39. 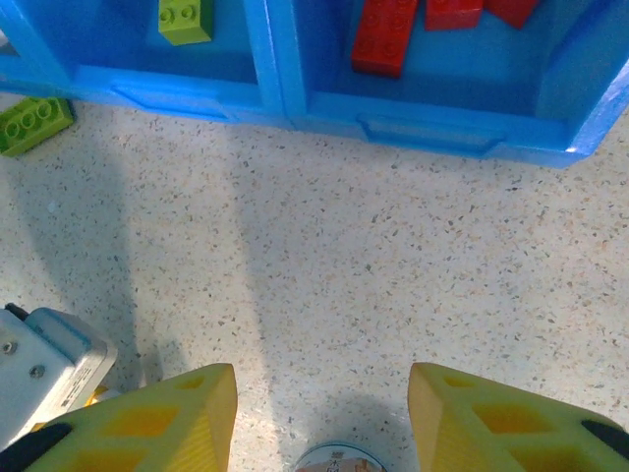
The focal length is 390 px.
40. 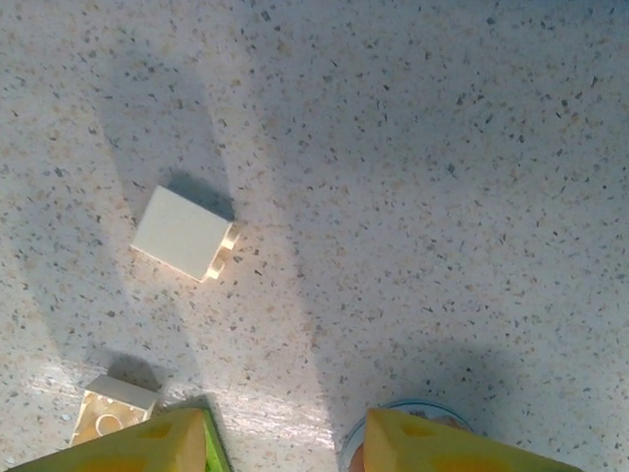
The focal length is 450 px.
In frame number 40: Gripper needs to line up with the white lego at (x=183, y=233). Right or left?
Left.
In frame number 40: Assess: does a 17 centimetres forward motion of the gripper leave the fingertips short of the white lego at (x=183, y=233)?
No.
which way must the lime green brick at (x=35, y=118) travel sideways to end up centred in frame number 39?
Right.
